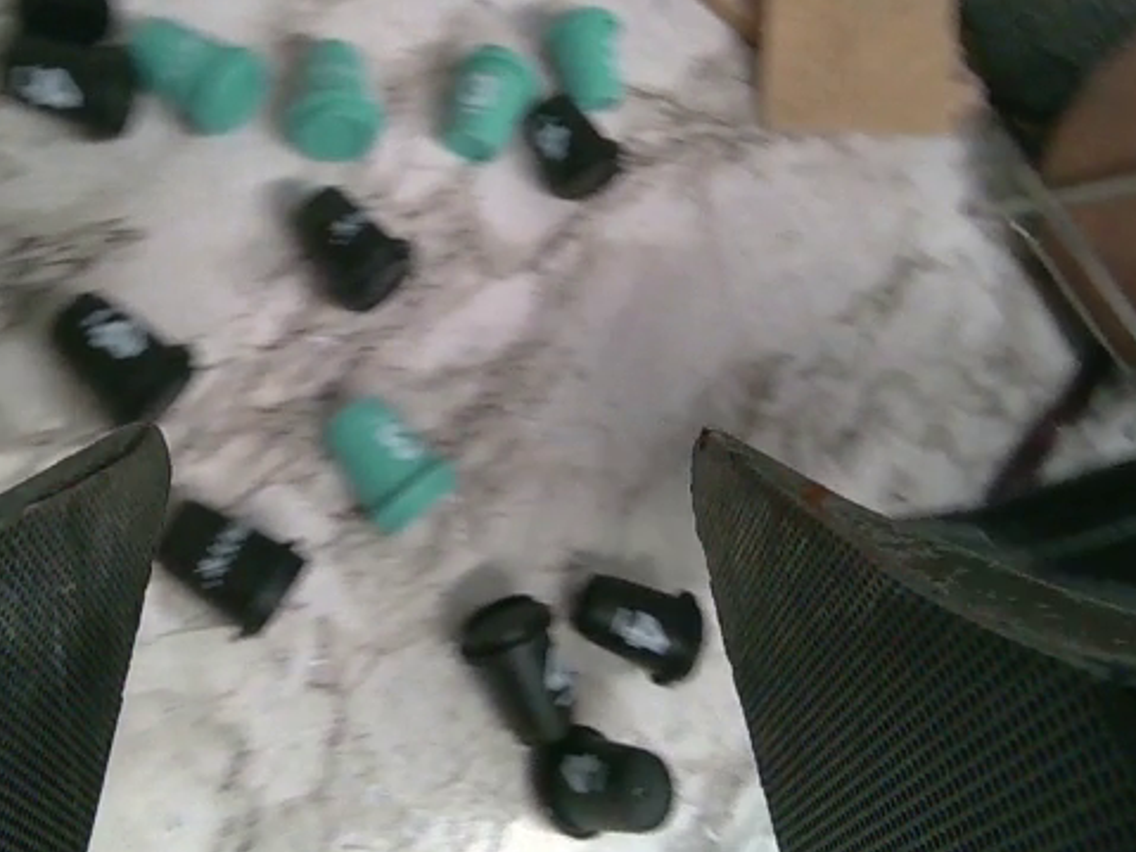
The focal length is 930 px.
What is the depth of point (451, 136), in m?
0.40
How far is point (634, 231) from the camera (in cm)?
43.7
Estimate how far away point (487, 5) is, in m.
0.45
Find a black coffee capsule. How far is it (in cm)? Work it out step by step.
Location: (238, 568)
Opposite edges: (204, 596), (248, 526)
Size in the image = √((248 − 204)² + (596 − 526)²) = 83 px
Physical size ≈ 2.4 cm
Distance from the camera = focal length × physical size ÷ size in the image = 930 × 2.4 ÷ 83 = 26.9 cm
